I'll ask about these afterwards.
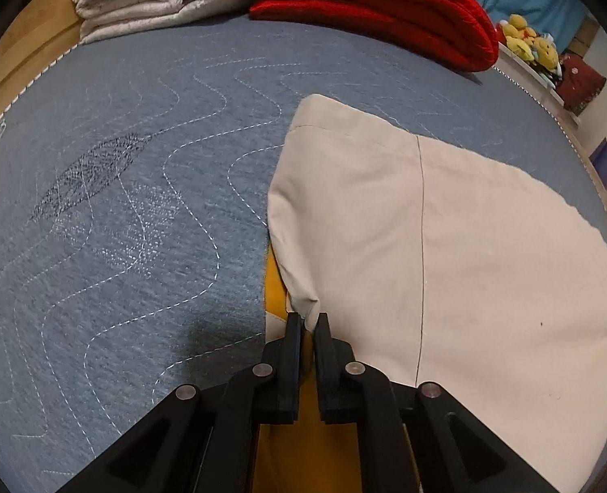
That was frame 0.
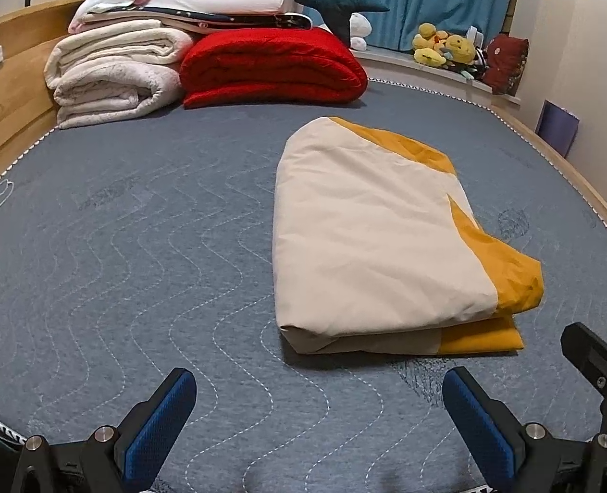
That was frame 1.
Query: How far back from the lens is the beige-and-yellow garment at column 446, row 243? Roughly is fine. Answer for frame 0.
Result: 0.16 metres
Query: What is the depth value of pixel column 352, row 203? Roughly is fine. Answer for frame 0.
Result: 0.16 metres
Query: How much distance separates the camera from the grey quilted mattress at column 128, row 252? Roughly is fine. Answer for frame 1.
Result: 0.37 metres
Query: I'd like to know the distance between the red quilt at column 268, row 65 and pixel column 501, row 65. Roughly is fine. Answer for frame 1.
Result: 1.22 metres
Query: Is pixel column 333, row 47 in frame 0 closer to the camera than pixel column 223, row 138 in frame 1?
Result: yes
